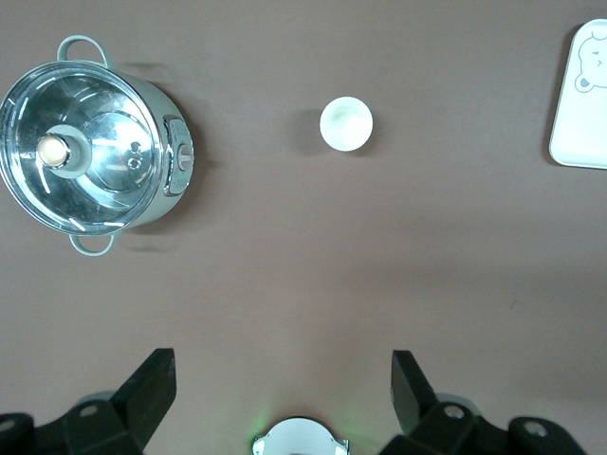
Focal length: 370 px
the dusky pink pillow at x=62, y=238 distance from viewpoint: Not in this picture
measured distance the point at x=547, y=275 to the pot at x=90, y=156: 757 millimetres
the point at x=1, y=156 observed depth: 511 millimetres
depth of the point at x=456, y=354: 684 millimetres
